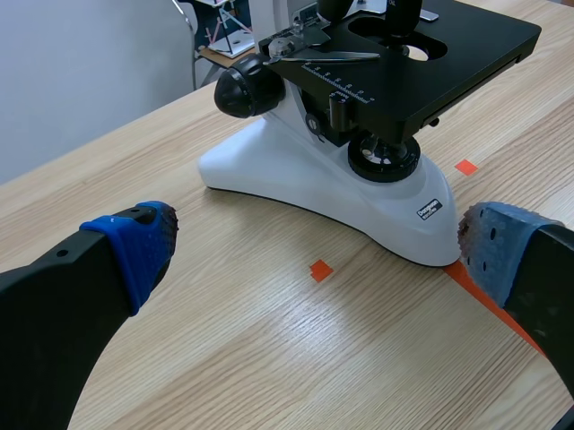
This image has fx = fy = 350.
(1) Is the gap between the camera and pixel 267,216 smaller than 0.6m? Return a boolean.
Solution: True
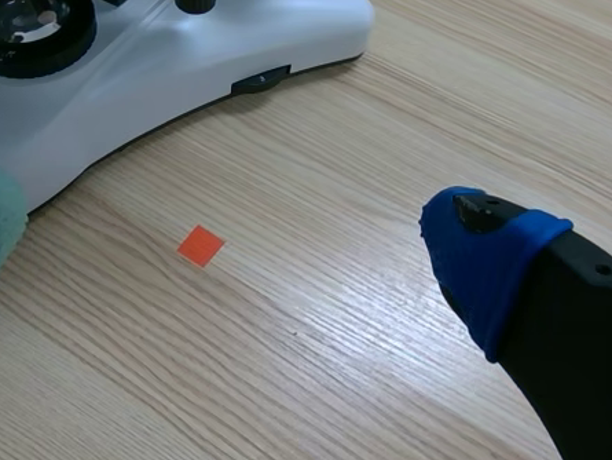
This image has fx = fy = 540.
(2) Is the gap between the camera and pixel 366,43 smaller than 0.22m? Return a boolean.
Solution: False
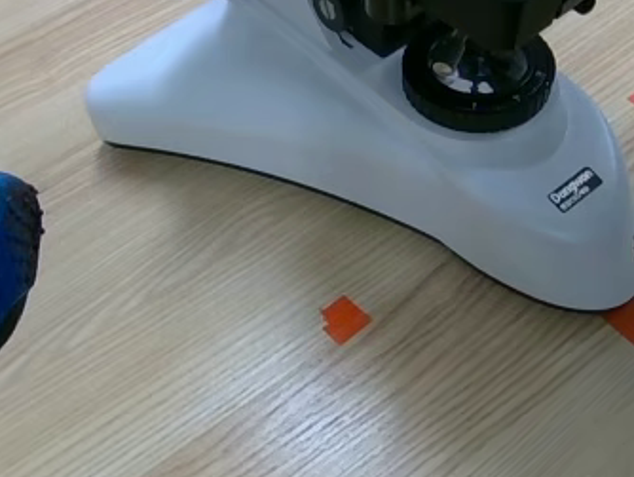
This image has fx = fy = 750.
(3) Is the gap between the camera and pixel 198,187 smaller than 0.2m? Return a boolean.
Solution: False
